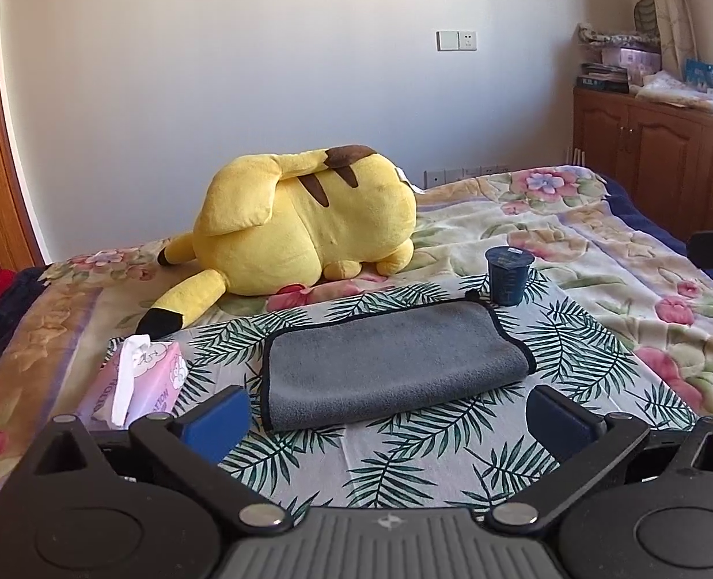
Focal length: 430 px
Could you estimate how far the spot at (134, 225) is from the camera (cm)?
About 162.5 cm.

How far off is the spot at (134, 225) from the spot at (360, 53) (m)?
About 1.147 m, straight-line.

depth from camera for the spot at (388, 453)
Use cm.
Maybe 37.5 cm.

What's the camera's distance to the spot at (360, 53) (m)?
The camera is 1.460 m from the spot at (360, 53).

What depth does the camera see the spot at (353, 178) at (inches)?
Maybe 27.1 in.

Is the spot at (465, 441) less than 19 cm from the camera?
nope

